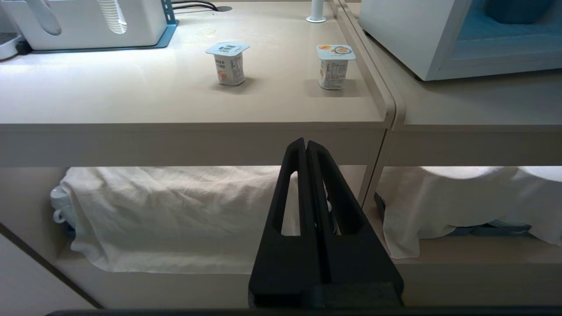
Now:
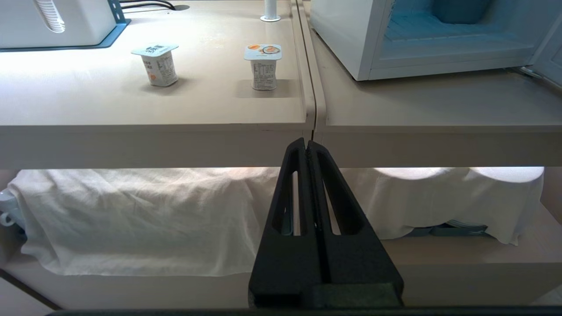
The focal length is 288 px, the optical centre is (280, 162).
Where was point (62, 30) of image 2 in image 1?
[123, 30]
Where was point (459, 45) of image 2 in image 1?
[524, 45]
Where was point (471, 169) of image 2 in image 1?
[520, 169]
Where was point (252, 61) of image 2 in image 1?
[326, 61]
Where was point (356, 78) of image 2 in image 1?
[424, 78]
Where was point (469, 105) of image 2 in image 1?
[539, 104]
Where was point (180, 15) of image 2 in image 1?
[225, 16]
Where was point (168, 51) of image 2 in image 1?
[242, 50]
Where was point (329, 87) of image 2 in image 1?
[395, 87]
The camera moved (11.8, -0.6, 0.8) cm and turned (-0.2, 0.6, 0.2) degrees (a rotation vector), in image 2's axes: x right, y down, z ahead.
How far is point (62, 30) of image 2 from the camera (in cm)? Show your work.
In image 1: (123, 30)
Lens distortion: small
With the camera's turn undone = (123, 30) rotated by (0.2, -0.6, -0.2) degrees = (118, 29)
Disparity in x = 118 − 62 = 56 px
Pixels from centre = 118 − 280 = -162 px
Depth = (focal length × move right − pixels from centre × move ahead) / disparity = (288 × 11.8 − (-162) × 0.8) / 56 = (3398.4 − (-129.6)) / 56 = 3528 / 56 = 63.0 cm
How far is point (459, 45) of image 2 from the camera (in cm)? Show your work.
In image 1: (524, 45)
Lens distortion: small
With the camera's turn undone = (524, 45) rotated by (0.2, -0.6, -0.2) degrees = (519, 44)
Disparity in x = 519 − 459 = 60 px
Pixels from centre = 519 − 280 = 239 px
Depth = (focal length × move right − pixels from centre × move ahead) / disparity = (288 × 11.8 − 239 × 0.8) / 60 = (3398.4 − 191.2) / 60 = 3207.2 / 60 = 53.5 cm
